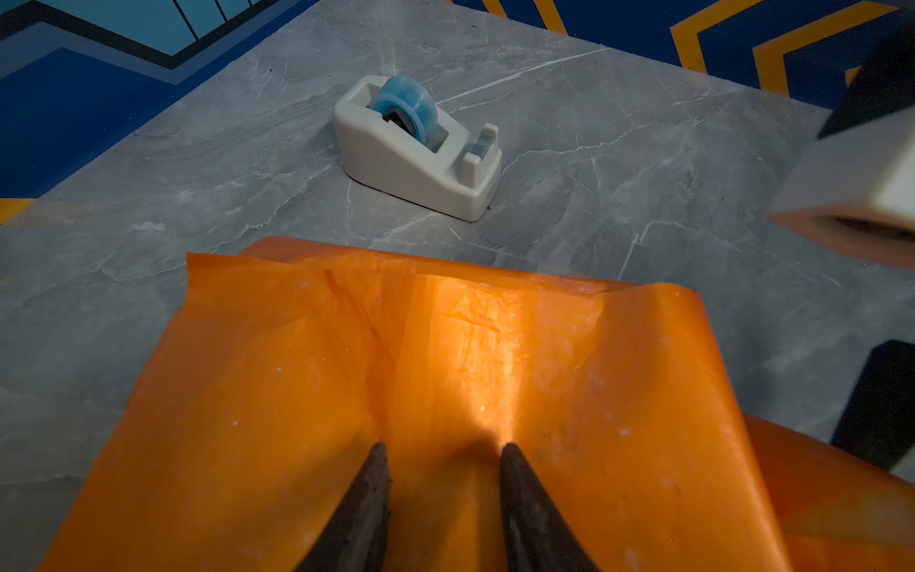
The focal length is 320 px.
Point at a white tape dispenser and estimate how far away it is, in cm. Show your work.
Position in the image: (411, 153)
Edges: (333, 111), (500, 173)
Size in pixels = sqrt((500 - 333)^2 + (173 - 111)^2) = 178 px
True size: about 11.9 cm
Depth = focal length * true size / size in pixels = 320 * 11.9 / 178 = 21.4 cm
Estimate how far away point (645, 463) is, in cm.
9.2
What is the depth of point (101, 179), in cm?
25.3
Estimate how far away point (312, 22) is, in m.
0.36
